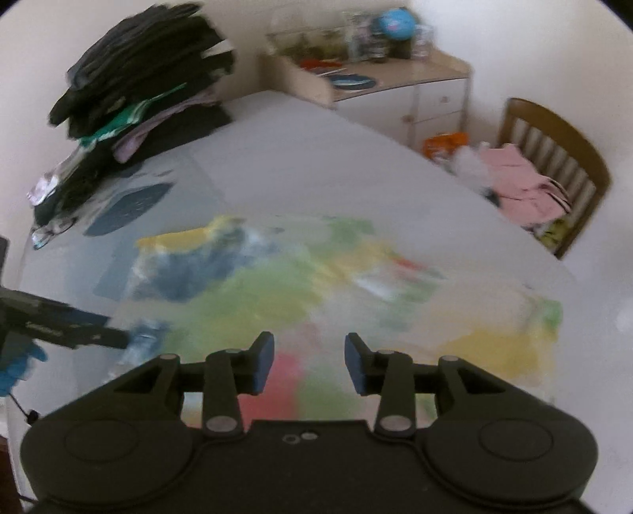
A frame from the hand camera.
Q1. distance camera the point at (x=57, y=250)
A) 42 cm B) 329 cm C) 166 cm D) 83 cm
A1. A)

Q2. distance camera the point at (x=196, y=388)
A) 16 cm B) 9 cm
A2. B)

Q3. distance camera the point at (x=535, y=216)
A) 58 cm B) 39 cm C) 86 cm
A3. A)

Q4. distance camera the point at (x=153, y=313)
A) 19 cm B) 51 cm C) 31 cm
A4. C)

Q5. distance camera the point at (x=187, y=173)
A) 49 cm B) 32 cm
A5. A)

Q6. distance camera the point at (x=410, y=206)
A) 17 cm B) 37 cm
A6. B)

Q7. Guess how far the point at (x=453, y=371) is from the lens.
A) 15 cm B) 8 cm C) 28 cm D) 4 cm
A7. B)

